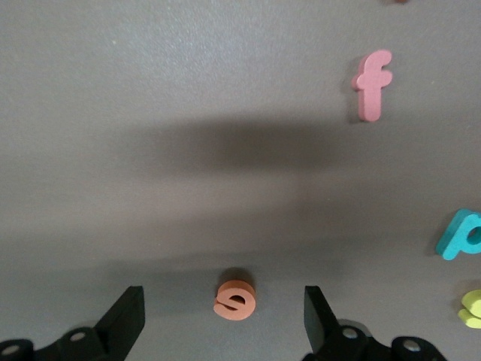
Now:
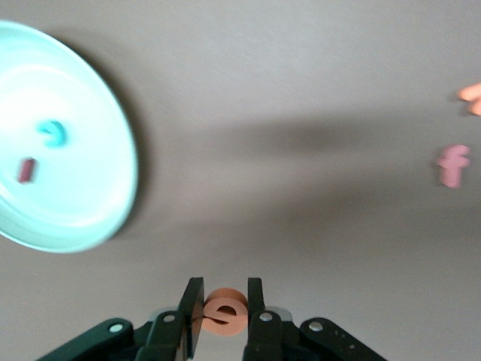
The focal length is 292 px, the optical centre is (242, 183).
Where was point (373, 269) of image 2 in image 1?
[271, 256]
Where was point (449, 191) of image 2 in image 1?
[369, 130]
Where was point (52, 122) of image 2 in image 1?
out of view
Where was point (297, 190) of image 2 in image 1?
[144, 132]
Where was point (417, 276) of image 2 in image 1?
[332, 262]
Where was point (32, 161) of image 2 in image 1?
out of view
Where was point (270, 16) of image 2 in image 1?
out of view
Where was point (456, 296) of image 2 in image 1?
[383, 288]
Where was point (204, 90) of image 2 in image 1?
out of view
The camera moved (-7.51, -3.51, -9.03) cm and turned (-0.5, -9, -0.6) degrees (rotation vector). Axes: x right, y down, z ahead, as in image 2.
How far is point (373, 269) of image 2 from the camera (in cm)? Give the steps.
Same point in image 1: (271, 256)
Lens distortion: small
Corrected for the turn = (271, 256) rotated by (0.5, 9, 0.6) degrees = (318, 256)
Parallax in x = 318 − 373 = -55 px
Pixels from centre = 318 − 242 = 76 px
Depth = (focal length × move right − pixels from centre × move ahead) / parallax = (292 × (-7.51) − 76 × (-9.03)) / (-55) = (-2192.92 − (-686.28)) / (-55) = -1506.64 / (-55) = 27.4 cm
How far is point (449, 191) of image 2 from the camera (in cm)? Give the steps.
Same point in image 1: (369, 130)
Lens distortion: small
Corrected for the turn = (369, 130) rotated by (0.5, 9, 0.6) degrees = (429, 124)
Parallax in y = 124 − 191 = -67 px
Pixels from centre = 124 − 183 = -59 px
Depth = (focal length × move down − pixels from centre × move ahead) / parallax = (292 × (-3.51) − (-59) × (-9.03)) / (-67) = (-1024.92 − 532.77) / (-67) = -1557.69 / (-67) = 23.2 cm
